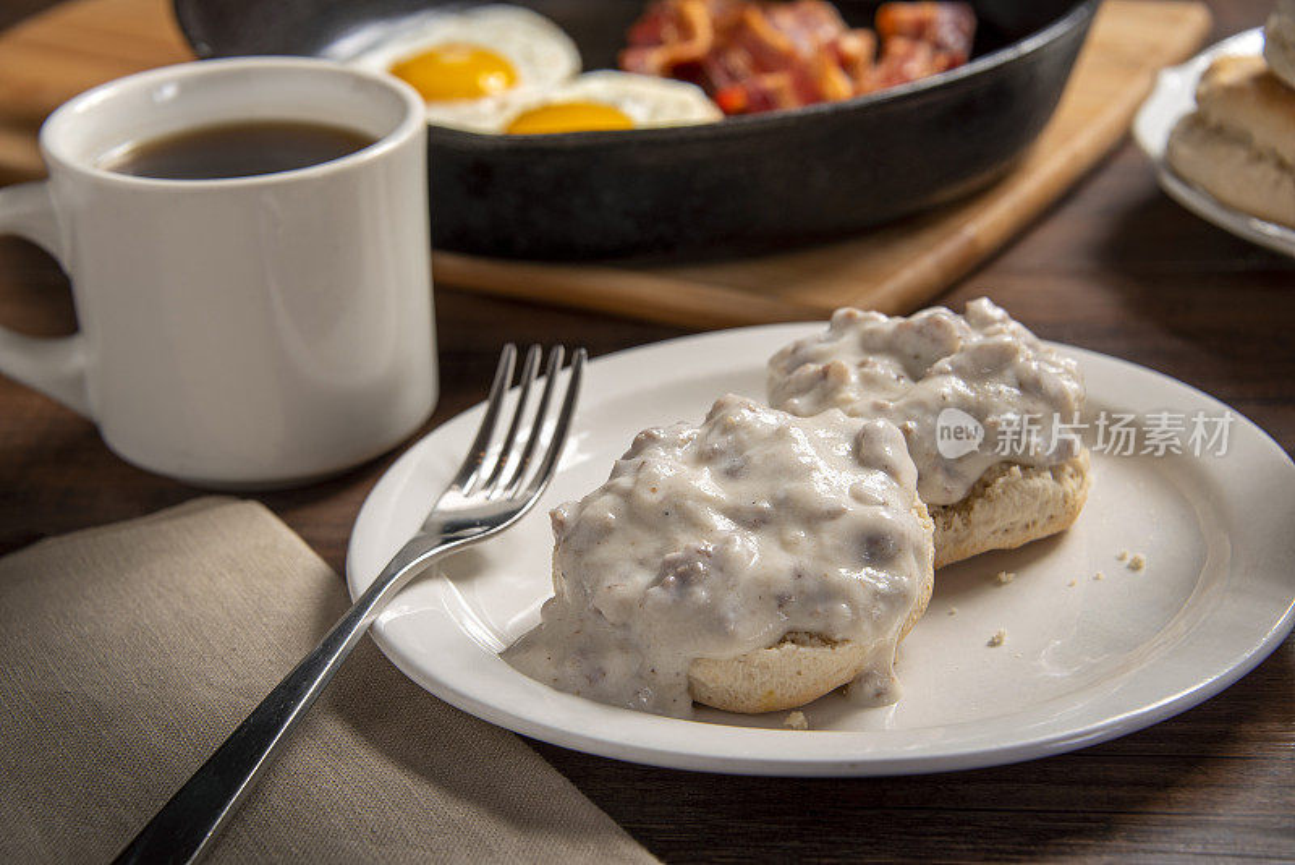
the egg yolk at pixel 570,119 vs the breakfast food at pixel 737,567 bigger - the breakfast food
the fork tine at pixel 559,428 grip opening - 0.4 centimetres
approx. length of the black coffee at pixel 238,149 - 7.2 centimetres
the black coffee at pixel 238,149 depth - 56.6 centimetres
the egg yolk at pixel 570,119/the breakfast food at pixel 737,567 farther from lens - the egg yolk
